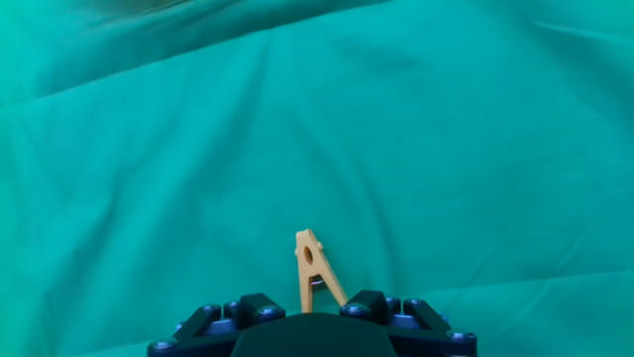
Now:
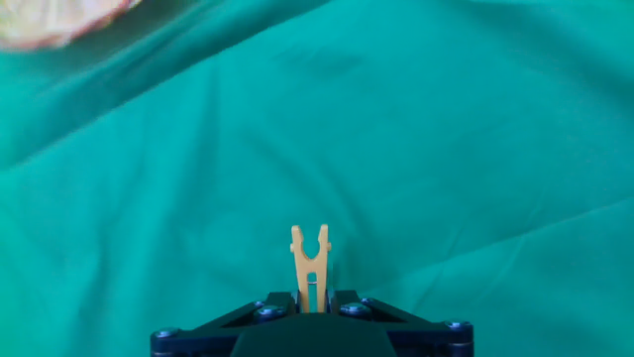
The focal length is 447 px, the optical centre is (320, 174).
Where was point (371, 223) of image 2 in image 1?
[393, 232]
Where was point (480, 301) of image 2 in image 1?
[490, 339]
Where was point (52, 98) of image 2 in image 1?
[101, 36]
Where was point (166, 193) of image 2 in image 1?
[191, 155]
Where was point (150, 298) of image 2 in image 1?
[148, 258]
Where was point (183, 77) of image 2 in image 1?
[235, 44]
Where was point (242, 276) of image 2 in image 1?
[247, 256]
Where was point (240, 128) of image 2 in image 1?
[280, 106]
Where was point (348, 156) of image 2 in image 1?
[384, 157]
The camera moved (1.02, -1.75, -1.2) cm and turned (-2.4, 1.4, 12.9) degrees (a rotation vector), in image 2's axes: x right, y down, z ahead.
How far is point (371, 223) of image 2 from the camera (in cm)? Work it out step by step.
Match in image 1: (393, 232)
Lens distortion: small
Corrected for the turn = (393, 232) rotated by (2.4, -1.4, -12.9) degrees = (391, 197)
Shift in y = 197 - 223 = -26 px
Pixels from centre = 197 - 174 = 23 px
Depth = (focal length × move down - pixels from centre × move ahead) / shift = (447 × (-1.75) - 23 × (-1.2)) / (-26) = (-782.25 - (-27.6)) / (-26) = -754.65 / (-26) = 29.0 cm
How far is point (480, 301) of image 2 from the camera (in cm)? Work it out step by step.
Match in image 1: (490, 339)
Lens distortion: small
Corrected for the turn = (490, 339) rotated by (2.4, -1.4, -12.9) degrees = (505, 277)
Shift in x = 505 - 480 = 25 px
Pixels from centre = 505 - 320 = 185 px
Depth = (focal length × move right - pixels from centre × move ahead) / shift = (447 × 1.02 - 185 × (-1.2)) / 25 = (455.94 - (-222)) / 25 = 677.94 / 25 = 27.1 cm
